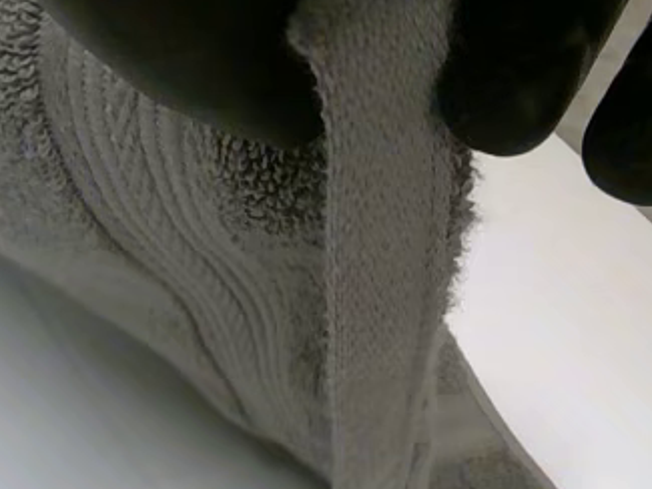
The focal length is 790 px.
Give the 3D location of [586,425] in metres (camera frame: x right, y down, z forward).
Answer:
(0.145, 0.101, 0.431)

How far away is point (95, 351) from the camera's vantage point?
1.052ft

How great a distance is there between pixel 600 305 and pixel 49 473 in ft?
1.259

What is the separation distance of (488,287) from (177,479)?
0.815ft

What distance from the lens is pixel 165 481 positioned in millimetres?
294

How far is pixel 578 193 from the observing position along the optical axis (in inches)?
26.06

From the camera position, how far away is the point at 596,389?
0.459 metres

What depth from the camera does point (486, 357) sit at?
1.412ft

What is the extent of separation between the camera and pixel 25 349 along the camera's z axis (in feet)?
1.008

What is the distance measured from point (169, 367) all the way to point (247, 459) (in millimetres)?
50

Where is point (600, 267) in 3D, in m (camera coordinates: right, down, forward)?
(0.206, 0.017, 0.580)

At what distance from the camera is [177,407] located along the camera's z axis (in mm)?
319

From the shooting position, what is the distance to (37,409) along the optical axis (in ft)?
0.958

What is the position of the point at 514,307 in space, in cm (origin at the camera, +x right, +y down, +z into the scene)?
(11.6, 3.9, 48.2)

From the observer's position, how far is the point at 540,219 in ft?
1.932
